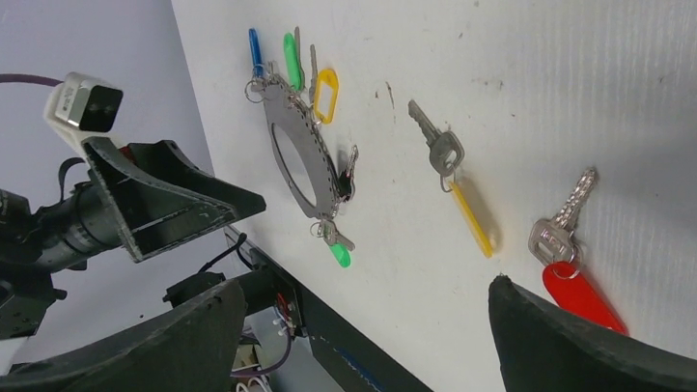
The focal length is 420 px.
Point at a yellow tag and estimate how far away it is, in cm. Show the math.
Pixel: (481, 237)
Edge pixels: (450, 182), (491, 256)
Apparent size = √((491 - 450)² + (256 - 182)²) = 85 px
Real size ≈ 4.9 cm
Distance from the camera = focal length × real size / apparent size = 420 × 4.9 / 85 = 24.2 cm
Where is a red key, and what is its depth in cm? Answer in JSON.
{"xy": [574, 294], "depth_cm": 19.7}
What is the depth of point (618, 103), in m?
0.16
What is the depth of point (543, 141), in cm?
19.0
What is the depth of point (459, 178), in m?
0.24
